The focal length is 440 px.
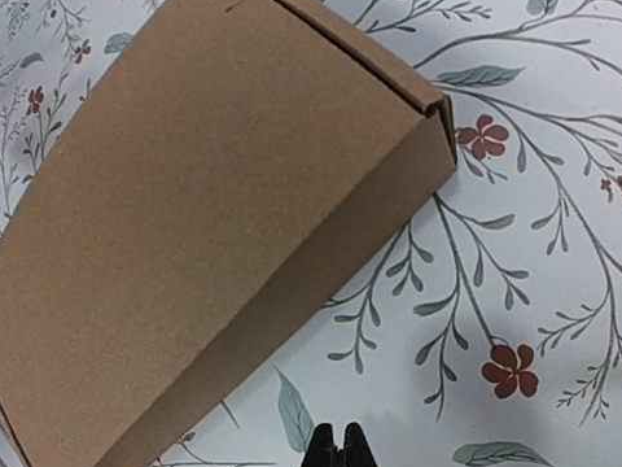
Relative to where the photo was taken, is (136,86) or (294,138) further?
(136,86)

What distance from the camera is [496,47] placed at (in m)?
0.132

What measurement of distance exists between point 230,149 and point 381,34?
0.269ft

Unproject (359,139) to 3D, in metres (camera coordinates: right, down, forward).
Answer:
(0.010, -0.020, 0.091)

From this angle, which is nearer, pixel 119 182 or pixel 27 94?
pixel 119 182

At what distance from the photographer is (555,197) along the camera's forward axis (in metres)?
0.121

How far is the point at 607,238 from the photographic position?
0.374 ft

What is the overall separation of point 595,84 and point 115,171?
0.152 meters

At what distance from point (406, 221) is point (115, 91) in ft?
0.324

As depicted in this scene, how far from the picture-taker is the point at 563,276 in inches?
4.65

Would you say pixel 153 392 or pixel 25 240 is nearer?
pixel 153 392

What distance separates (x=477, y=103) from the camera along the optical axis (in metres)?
0.133

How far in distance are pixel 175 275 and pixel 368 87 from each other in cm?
6.4

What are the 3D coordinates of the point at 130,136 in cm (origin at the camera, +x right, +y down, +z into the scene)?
(-5.2, -2.7, 11.7)

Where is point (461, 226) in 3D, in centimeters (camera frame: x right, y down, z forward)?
(4.7, -0.2, 13.2)

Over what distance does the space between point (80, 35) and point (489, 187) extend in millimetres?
231

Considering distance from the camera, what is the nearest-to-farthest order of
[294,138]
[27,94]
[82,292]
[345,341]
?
[294,138] → [82,292] → [345,341] → [27,94]

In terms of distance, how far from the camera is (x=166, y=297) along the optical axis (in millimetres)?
106

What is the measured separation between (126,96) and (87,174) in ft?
0.086

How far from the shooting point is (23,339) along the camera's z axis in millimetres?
128

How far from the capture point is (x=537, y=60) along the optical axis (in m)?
0.127

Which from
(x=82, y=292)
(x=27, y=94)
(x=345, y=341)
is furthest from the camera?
(x=27, y=94)

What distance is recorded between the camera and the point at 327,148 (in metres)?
0.094
